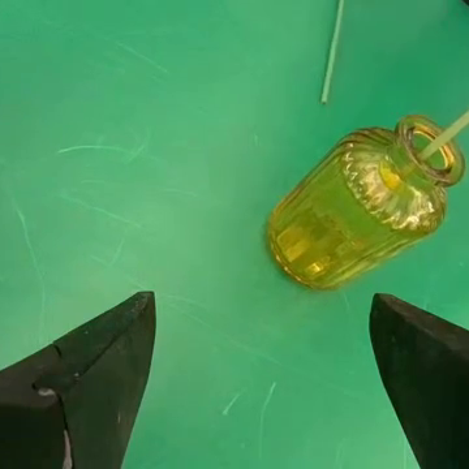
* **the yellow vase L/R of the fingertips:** right
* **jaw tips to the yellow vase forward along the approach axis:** 8.3 centimeters
